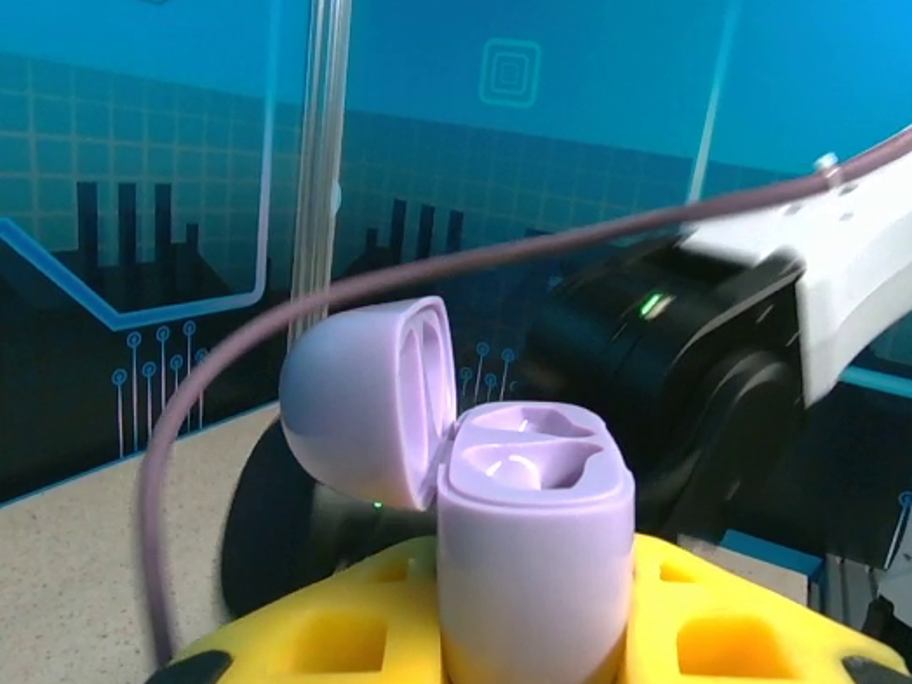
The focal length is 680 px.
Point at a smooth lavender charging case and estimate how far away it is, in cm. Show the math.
Position in the image: (529, 488)
Edges: (360, 310), (612, 677)
Size in pixels = √((612 - 360)² + (677 - 310)²) = 445 px
Physical size ≈ 4.7 cm
Depth = focal length × physical size / size in pixels = 680 × 4.7 / 445 = 7.2 cm
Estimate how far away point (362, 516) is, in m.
0.154
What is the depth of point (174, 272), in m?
0.773
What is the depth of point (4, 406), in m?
0.631
